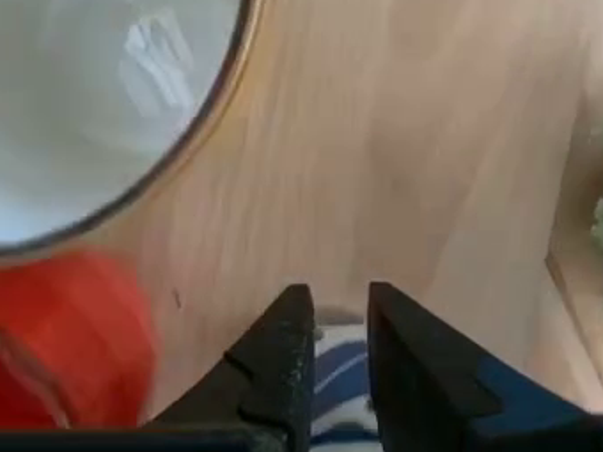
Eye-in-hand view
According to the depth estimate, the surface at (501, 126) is 0.203 metres from the camera.
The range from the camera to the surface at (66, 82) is 0.196 metres.
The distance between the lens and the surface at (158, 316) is 0.212 metres.
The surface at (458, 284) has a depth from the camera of 0.212 metres.
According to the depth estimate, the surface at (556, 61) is 0.199 metres from the camera.
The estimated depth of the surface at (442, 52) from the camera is 0.198 metres.
